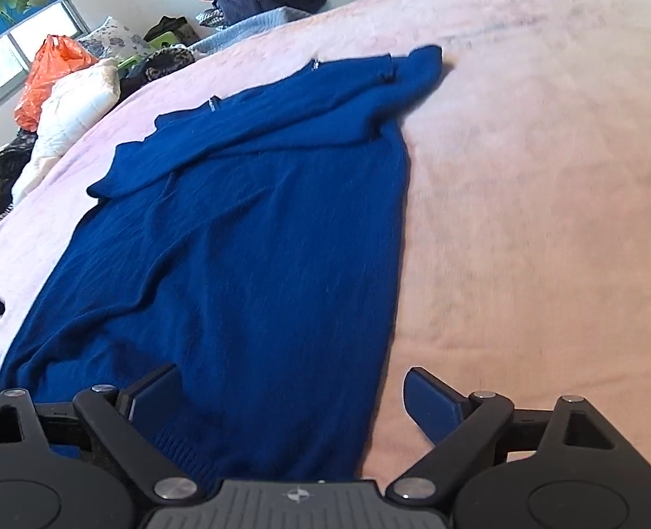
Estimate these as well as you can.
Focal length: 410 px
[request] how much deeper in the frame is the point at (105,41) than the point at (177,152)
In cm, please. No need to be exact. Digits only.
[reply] 158
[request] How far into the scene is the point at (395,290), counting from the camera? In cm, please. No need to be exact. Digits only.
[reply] 21
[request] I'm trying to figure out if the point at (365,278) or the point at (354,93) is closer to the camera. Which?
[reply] point at (365,278)
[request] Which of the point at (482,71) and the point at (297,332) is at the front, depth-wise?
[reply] point at (297,332)
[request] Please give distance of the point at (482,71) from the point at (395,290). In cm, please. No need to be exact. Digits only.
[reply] 26
